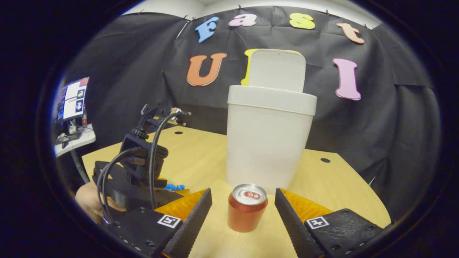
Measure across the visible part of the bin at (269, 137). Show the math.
Real size ≈ 18.7 cm
Edges: (227, 116), (311, 126)
Apparent size = √((311 − 227)² + (126 − 116)²) = 85 px
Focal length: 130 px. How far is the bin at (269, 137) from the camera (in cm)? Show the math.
Depth = focal length × real size / apparent size = 130 × 18.7 / 85 = 28.6 cm
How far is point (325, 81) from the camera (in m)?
0.576
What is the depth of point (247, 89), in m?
0.253
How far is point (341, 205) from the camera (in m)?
0.244
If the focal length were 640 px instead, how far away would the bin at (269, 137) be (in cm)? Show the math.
Depth = focal length × real size / apparent size = 640 × 18.7 / 85 = 140.8 cm
